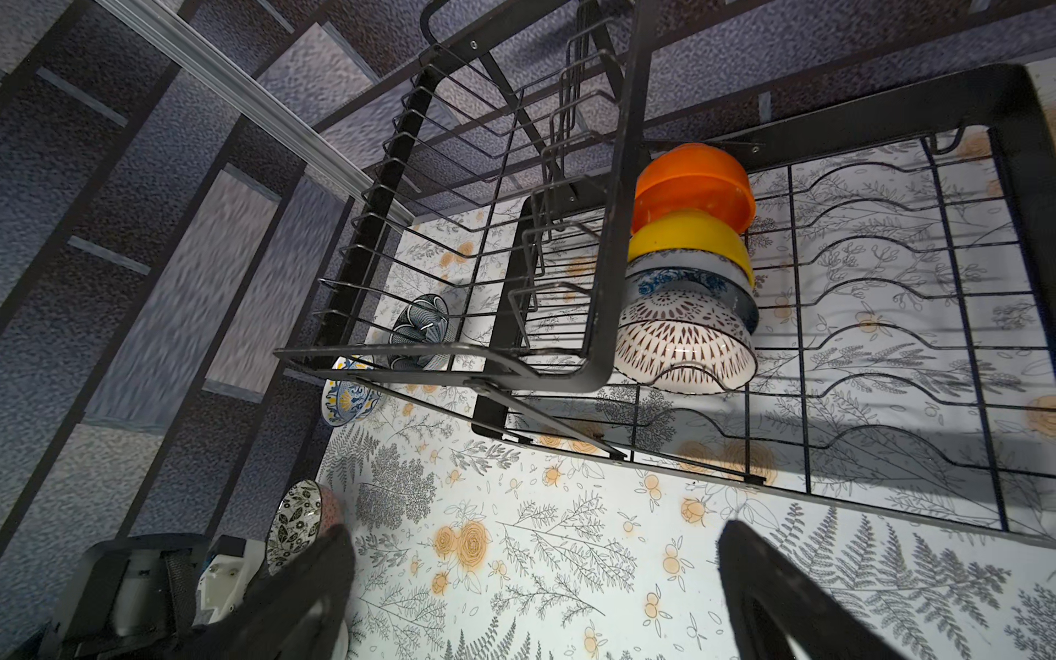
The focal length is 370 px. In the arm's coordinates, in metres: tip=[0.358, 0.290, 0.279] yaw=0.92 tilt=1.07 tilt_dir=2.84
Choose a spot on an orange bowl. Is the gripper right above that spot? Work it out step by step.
Orange bowl: pixel (694, 177)
Going straight down, the gripper lands at: (712, 550)
Offset right in the image ≈ 0.056 m, after correcting for the viewing angle (in raw pixels, the point is left of the landing spot)
Offset up in the image ≈ 0.254 m
Image right, in the arm's axes = (cos(yaw), sin(yaw)) = (cos(0.92), sin(0.92)) = (0.606, 0.796)
Image up, in the arm's axes = (-sin(yaw), cos(yaw)) = (-0.796, 0.606)
Move = offset right · image right + offset up · image up = 0.056 · (0.606, 0.796) + 0.254 · (-0.796, 0.606) = (-0.168, 0.199) m
Goal = tip + move = (0.358, 0.290) + (-0.168, 0.199) = (0.190, 0.489) m
Length of the move = √((-0.168)² + 0.199²) = 0.260 m
Lined up (within 0.02 m)? 0.260 ≥ 0.02, so no
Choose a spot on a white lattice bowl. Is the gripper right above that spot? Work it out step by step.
White lattice bowl: pixel (683, 342)
Going straight down, the gripper lands at: (712, 550)
Offset right in the image ≈ 0.013 m, after correcting for the viewing angle (in raw pixels, the point is left of the landing spot)
Offset up in the image ≈ 0.157 m
Image right, in the arm's axes = (cos(yaw), sin(yaw)) = (cos(0.92), sin(0.92)) = (0.606, 0.796)
Image up, in the arm's axes = (-sin(yaw), cos(yaw)) = (-0.796, 0.606)
Move = offset right · image right + offset up · image up = 0.013 · (0.606, 0.796) + 0.157 · (-0.796, 0.606) = (-0.117, 0.105) m
Goal = tip + move = (0.358, 0.290) + (-0.117, 0.105) = (0.241, 0.395) m
Length of the move = √((-0.117)² + 0.105²) = 0.157 m
Lined up (within 0.02 m)? 0.157 ≥ 0.02, so no
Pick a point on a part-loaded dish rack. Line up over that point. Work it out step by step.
Part-loaded dish rack: pixel (856, 411)
Going straight down, the gripper lands at: (712, 550)
Offset right in the image ≈ 0.119 m
Offset up in the image ≈ 0.087 m
Image right, in the arm's axes = (cos(yaw), sin(yaw)) = (cos(0.92), sin(0.92)) = (0.606, 0.796)
Image up, in the arm's axes = (-sin(yaw), cos(yaw)) = (-0.796, 0.606)
Move = offset right · image right + offset up · image up = 0.119 · (0.606, 0.796) + 0.087 · (-0.796, 0.606) = (0.003, 0.147) m
Goal = tip + move = (0.358, 0.290) + (0.003, 0.147) = (0.361, 0.437) m
Length of the move = √(0.003² + 0.147²) = 0.147 m
Lined up before moving (within 0.02 m)? 0.147 ≥ 0.02, so no
